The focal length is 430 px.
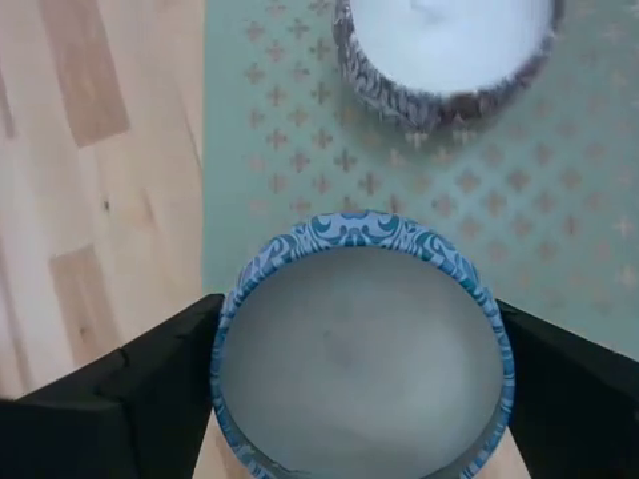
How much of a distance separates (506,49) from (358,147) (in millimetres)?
52

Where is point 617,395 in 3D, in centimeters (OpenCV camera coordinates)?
(4.4, 2.3, 6.3)

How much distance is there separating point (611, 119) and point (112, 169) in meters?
0.31

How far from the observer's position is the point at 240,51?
15.2 centimetres

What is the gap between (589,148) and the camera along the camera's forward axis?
13.9cm

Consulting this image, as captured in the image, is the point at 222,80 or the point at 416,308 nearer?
the point at 416,308

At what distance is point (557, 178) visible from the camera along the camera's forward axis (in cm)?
13.9

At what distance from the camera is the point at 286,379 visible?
8.9 centimetres

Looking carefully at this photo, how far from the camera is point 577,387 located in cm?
7.1

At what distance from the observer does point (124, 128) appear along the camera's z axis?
0.32 meters

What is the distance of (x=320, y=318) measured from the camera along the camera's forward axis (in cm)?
8.7

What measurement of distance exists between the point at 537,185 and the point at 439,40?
2.31 inches

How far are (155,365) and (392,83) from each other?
3.51 inches

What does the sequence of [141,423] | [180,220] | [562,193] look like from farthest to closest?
1. [180,220]
2. [562,193]
3. [141,423]

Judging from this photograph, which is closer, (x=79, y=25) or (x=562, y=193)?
(x=562, y=193)

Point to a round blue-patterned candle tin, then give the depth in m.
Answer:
(361,349), 0.090 m

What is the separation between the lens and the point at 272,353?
0.286ft

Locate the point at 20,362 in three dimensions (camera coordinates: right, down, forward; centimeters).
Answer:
(-22.4, 9.2, 31.5)
